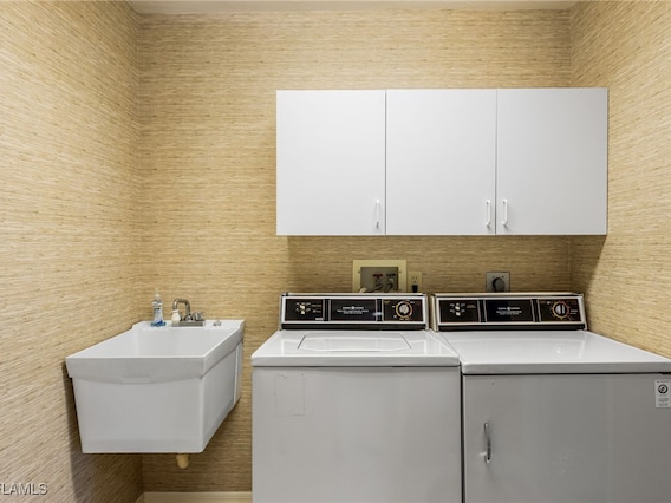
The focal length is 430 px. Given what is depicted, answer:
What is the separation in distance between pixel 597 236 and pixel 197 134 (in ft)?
6.63

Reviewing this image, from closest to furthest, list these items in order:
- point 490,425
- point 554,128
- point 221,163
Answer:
point 490,425 < point 554,128 < point 221,163

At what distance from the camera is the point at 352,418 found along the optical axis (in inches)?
61.4

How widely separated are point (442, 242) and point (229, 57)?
57.3 inches

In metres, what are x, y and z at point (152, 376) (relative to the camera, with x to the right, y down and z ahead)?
(-0.67, 0.46, 1.62)

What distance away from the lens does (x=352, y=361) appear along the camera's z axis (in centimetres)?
157

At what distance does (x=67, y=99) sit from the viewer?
67.6 inches

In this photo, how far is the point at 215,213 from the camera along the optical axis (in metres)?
2.27

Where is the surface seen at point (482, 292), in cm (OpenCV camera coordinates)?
(77, 21, 225)

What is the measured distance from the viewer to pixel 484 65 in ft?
7.26

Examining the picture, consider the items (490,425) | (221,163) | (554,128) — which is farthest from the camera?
(221,163)

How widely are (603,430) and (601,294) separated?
0.71m

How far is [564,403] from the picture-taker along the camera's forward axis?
1.51 m

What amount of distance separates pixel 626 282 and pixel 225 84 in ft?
6.86

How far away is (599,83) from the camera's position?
6.47 ft

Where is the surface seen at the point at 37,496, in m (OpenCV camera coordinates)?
(-1.03, 0.85, 1.52)

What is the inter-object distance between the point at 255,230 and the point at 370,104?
0.86 m

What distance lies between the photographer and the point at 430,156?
192cm

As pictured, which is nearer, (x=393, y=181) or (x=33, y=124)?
(x=33, y=124)

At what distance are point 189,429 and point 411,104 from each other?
1.61 meters

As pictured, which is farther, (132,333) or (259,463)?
(132,333)

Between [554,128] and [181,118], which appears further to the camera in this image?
[181,118]

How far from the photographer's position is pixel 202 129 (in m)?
2.26
